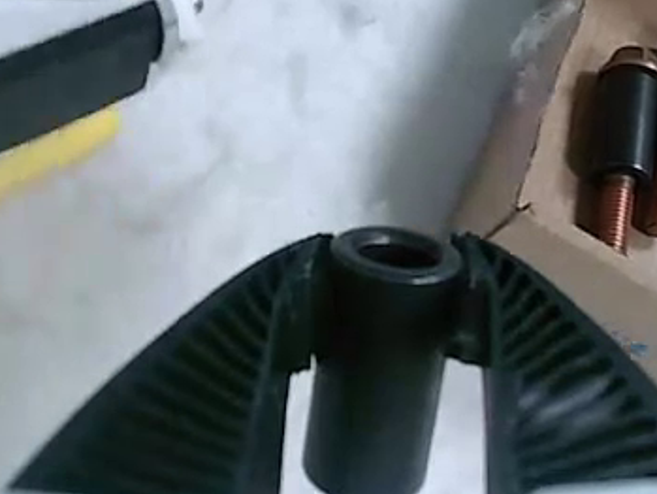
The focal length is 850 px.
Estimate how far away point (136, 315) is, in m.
0.190
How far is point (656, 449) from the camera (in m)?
0.088
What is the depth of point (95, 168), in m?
0.202
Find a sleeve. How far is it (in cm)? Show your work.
Position in the image: (375, 389)
Edge pixels: (317, 352), (441, 381)
Span in the image = √((441 - 317)² + (381 - 352)²) = 127 px
Real span ≈ 1.9 cm
Depth = focal length · real span / span in the image = 850 · 1.9 / 127 = 12.7 cm
